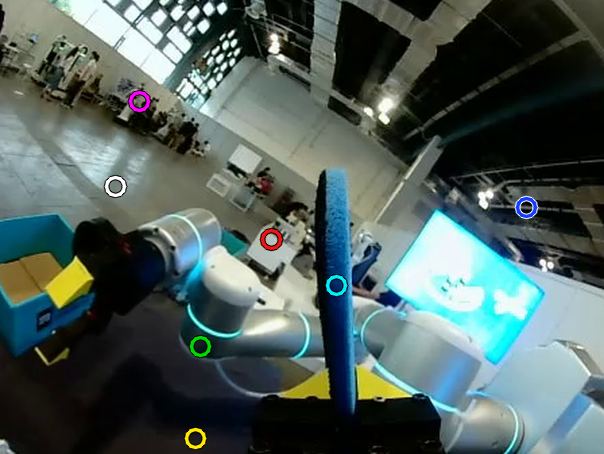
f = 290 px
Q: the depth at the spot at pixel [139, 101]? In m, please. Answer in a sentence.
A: Its depth is about 6.70 m.
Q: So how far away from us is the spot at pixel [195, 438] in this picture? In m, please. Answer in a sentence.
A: The camera is 0.49 m from the spot at pixel [195, 438].
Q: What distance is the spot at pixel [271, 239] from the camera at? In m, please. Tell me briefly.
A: Somewhere near 4.06 m.
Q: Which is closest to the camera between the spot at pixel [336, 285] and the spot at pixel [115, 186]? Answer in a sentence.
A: The spot at pixel [336, 285] is closer to the camera.
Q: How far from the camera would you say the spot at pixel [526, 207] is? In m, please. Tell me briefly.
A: 6.09 m or so.
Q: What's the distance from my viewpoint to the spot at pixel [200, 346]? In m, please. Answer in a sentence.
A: The spot at pixel [200, 346] sits about 0.40 m away.
